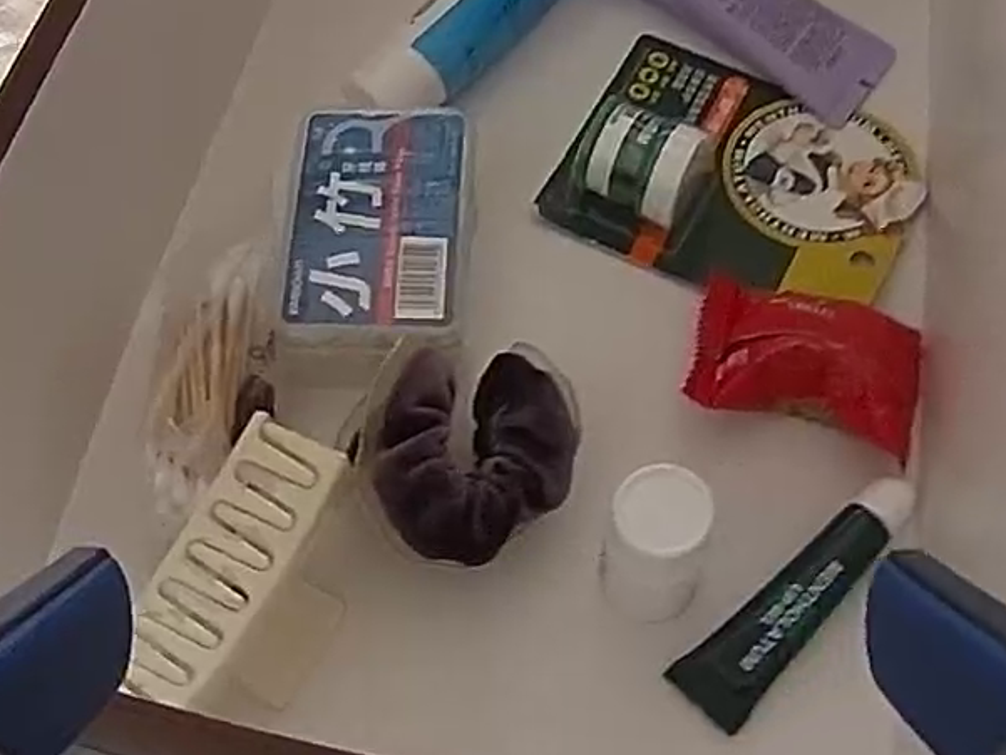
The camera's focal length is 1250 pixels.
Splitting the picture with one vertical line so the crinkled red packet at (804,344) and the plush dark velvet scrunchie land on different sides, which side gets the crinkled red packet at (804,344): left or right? right
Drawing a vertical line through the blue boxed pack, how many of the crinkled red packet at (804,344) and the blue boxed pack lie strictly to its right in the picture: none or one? one
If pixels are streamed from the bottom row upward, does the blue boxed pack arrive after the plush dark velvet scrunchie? yes
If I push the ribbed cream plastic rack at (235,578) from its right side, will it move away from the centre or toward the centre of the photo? away from the centre
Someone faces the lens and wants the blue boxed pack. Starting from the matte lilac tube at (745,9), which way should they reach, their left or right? right
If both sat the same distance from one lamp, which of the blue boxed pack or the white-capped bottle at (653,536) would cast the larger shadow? the blue boxed pack
